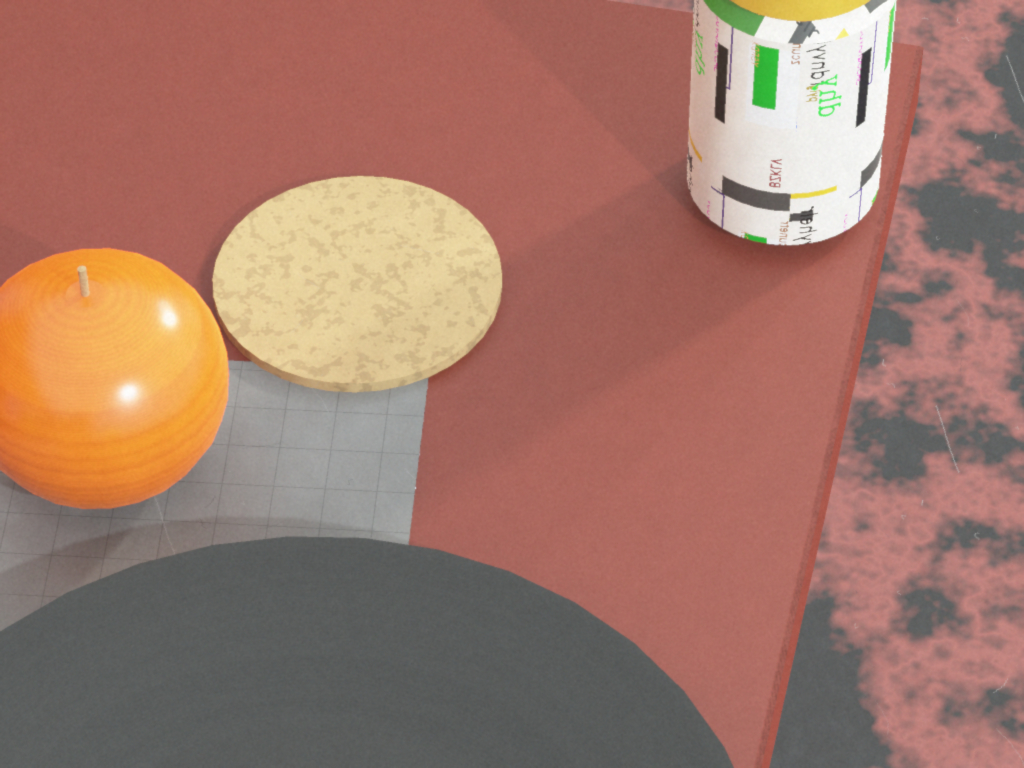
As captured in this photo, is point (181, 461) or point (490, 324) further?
point (490, 324)

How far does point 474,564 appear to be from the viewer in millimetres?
1020

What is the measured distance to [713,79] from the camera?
109.6cm

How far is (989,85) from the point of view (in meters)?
2.19

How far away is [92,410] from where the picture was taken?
39.97 inches

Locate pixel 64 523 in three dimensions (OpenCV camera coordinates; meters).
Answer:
(-0.132, 0.041, 1.061)

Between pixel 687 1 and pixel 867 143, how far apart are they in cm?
113.8

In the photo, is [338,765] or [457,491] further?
[457,491]

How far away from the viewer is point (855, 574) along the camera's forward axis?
1926mm

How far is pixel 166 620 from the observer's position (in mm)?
1015

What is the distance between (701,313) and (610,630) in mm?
150

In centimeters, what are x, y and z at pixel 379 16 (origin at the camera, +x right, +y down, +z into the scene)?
(-4.5, -12.4, 121.4)

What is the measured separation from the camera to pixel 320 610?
1.02 m

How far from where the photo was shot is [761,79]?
108.1cm

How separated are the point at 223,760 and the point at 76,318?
0.13m

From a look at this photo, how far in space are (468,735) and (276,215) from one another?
21.8 centimetres

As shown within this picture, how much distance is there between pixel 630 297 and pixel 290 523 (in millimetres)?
138

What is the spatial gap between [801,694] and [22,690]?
92.3cm

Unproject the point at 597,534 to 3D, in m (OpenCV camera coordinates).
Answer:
(0.025, 0.044, 1.058)

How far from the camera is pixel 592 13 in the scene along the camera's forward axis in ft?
3.98
